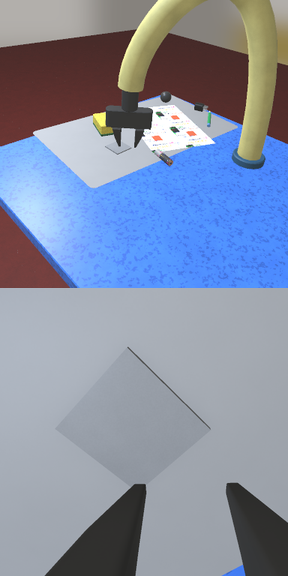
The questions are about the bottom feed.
Which way, and how far, should the hand shift sideways to be centered on the tile near (132,422)? Use a full sentence. -> In the left-right direction, the tile near (132,422) is displaced from the claw by 26 mm to the left.
which way in the cam pic up or down so the jaws face the tile near (132,422)
Use a full sentence. -> In image space, the end effector points at the tile near (132,422) after moving up.
How much does the wrist need to advance for the fingertips to be even with the tile near (132,422)? Use a full sentence. -> The forward offset of the tile near (132,422) from the gripper's fingertips along the gripper's axis is 17 mm.
